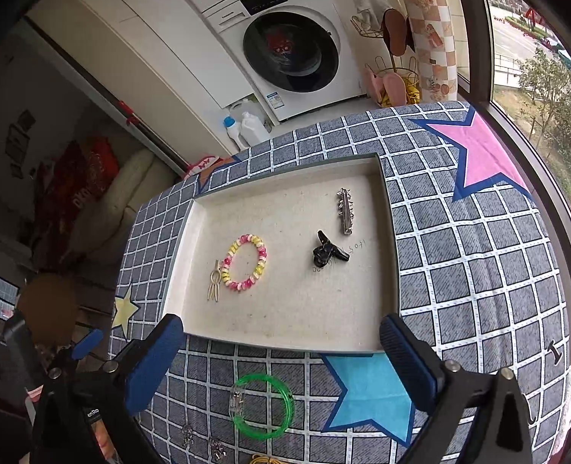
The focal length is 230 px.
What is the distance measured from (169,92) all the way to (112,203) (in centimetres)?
59.9

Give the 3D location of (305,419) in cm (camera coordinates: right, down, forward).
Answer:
(2.1, 18.0, 17.1)

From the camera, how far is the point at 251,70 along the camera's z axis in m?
1.047

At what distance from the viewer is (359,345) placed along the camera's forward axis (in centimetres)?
18.8

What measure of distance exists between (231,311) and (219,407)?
123mm

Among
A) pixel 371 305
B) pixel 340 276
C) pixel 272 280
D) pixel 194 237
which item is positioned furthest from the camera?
pixel 194 237

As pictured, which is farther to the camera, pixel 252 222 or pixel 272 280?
pixel 252 222

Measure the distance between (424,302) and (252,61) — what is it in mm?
1282

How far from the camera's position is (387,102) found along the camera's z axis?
1057mm

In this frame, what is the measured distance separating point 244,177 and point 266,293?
0.203m

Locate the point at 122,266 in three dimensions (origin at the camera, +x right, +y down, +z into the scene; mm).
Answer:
(-380, 72, 442)

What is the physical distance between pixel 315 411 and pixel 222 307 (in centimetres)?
16.5

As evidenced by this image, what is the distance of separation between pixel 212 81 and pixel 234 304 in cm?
131.8

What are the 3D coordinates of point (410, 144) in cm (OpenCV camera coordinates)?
(16.8, -12.2, 26.8)

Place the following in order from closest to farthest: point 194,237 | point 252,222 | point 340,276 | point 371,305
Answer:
1. point 371,305
2. point 340,276
3. point 252,222
4. point 194,237

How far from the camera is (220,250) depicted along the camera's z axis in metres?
0.316

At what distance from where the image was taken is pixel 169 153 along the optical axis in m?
1.125

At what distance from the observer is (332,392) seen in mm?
177

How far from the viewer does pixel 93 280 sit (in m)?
1.355

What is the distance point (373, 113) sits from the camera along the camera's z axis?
0.318m

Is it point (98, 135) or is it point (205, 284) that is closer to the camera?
point (205, 284)

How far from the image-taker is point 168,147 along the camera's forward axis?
3.328 ft

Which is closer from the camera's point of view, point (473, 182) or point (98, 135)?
point (473, 182)
